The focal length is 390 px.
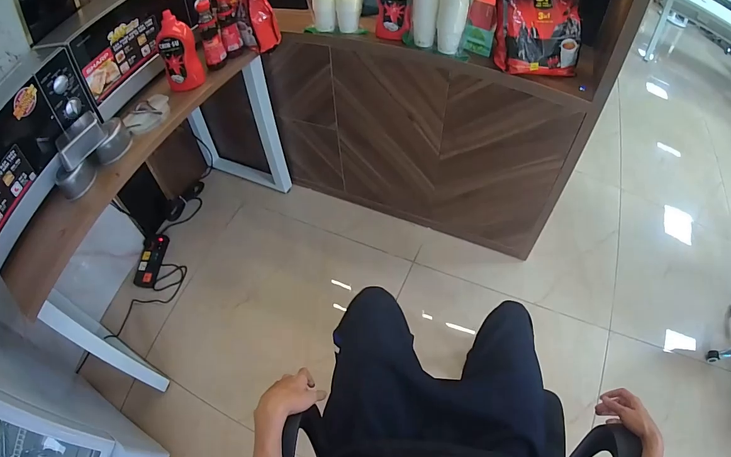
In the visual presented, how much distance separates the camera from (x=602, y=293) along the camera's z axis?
1291mm

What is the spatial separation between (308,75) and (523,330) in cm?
100.5

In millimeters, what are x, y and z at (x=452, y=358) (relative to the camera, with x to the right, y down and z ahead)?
(271, 414, 1157)

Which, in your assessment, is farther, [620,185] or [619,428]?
[620,185]

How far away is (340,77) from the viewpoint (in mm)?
1145

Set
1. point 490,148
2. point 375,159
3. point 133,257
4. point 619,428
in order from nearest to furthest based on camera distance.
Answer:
point 619,428 → point 490,148 → point 375,159 → point 133,257

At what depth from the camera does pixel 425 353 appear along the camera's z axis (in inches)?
45.70

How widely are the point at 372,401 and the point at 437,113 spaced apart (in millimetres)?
813

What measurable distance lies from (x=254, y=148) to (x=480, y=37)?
59.20 inches

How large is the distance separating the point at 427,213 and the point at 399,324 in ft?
2.428

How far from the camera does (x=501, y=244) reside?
4.519 feet

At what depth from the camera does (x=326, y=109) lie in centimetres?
128.0

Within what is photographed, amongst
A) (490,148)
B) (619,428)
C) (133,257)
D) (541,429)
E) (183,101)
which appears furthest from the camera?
(133,257)

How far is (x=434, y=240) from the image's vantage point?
4.878ft

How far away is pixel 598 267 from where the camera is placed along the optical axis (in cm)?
135.4

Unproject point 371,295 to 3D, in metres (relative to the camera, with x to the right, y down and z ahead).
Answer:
(0.011, 0.140, 0.806)

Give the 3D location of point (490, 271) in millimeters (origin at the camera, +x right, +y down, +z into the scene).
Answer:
(468, 160, 1397)

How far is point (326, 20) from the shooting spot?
3.327 feet

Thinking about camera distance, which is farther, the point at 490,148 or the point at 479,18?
the point at 490,148

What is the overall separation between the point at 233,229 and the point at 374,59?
931 millimetres

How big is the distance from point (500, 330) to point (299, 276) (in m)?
0.867

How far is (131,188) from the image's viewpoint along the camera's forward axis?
144.2cm

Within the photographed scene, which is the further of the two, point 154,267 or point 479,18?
point 154,267
